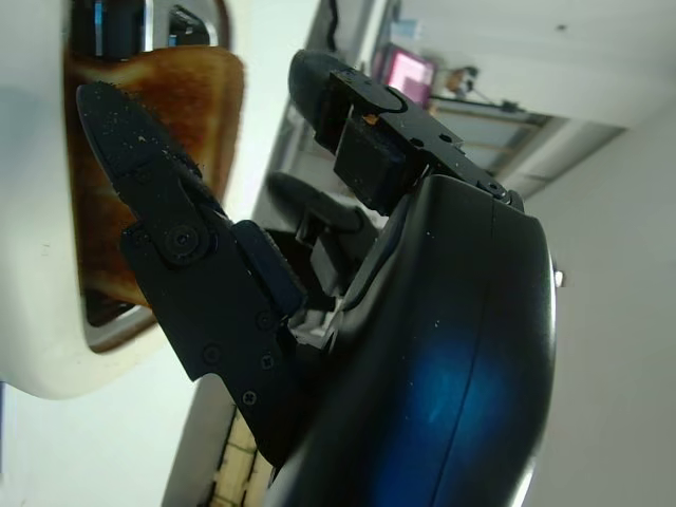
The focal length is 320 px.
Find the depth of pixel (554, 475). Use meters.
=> Around 2.558 meters
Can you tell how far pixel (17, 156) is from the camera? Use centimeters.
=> Around 8.7 centimeters
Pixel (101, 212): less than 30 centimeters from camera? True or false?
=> True
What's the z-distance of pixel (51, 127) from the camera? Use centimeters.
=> Around 9.3 centimeters
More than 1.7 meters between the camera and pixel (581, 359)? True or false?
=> True
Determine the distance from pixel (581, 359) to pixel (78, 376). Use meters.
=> Around 3.723 meters
